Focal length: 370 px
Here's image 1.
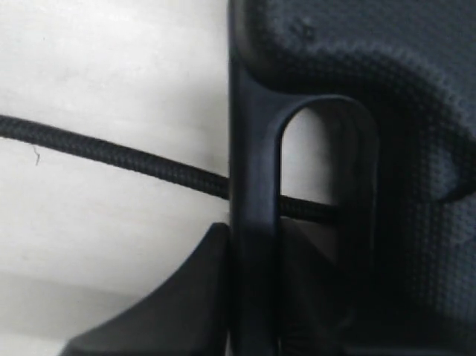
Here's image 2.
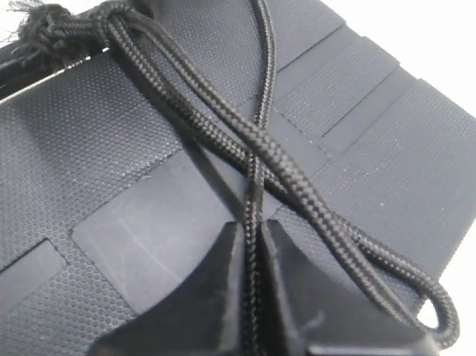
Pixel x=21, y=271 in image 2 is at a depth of 115 millimeters.
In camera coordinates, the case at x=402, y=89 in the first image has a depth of 79 millimeters.
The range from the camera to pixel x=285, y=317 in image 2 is 63 millimeters.
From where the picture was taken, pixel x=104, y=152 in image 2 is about 138 millimeters away.
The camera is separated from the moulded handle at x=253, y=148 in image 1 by 94 millimeters.
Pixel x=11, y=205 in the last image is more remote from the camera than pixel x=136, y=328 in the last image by 64 millimeters.
